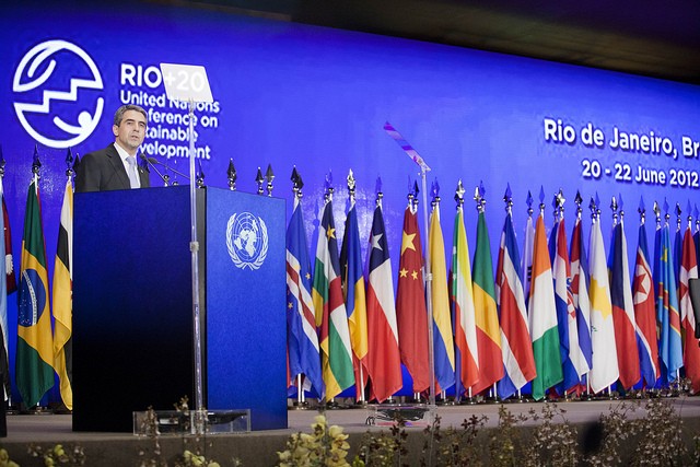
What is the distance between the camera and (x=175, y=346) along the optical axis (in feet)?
23.0

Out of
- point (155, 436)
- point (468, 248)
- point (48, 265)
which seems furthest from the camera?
point (468, 248)

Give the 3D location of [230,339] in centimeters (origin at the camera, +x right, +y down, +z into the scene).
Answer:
(-43, 38, 716)

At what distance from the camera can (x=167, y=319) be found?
709 centimetres

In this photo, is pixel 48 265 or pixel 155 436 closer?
pixel 155 436

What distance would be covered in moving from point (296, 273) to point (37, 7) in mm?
2964

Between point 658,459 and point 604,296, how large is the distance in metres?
10.4

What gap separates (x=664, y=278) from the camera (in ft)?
64.7

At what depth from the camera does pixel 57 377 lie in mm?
15186

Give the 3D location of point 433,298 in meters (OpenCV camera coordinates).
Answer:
(0.73, 0.56, 17.27)

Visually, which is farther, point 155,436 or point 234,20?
point 234,20

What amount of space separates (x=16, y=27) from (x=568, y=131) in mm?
6857

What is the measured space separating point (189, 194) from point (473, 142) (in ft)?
41.0

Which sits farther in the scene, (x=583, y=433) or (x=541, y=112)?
(x=541, y=112)

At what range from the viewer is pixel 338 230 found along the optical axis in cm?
1777

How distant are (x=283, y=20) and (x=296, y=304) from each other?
126 inches

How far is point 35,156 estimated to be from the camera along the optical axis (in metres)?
15.0

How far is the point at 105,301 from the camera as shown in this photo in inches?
289

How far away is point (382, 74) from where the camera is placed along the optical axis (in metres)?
18.7

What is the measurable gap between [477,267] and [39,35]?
455 cm

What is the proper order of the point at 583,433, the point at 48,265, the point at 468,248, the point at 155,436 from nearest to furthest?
the point at 155,436 → the point at 583,433 → the point at 48,265 → the point at 468,248

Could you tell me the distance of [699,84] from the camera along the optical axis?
75.2ft

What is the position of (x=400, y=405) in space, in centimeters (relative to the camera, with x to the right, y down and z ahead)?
(20, 66, 765)
